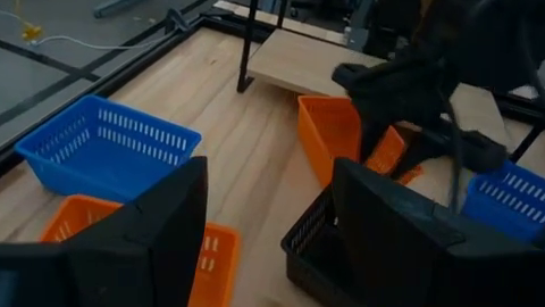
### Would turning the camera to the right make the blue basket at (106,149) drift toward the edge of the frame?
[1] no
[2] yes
2

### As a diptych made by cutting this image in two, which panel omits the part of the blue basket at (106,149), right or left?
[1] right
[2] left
1

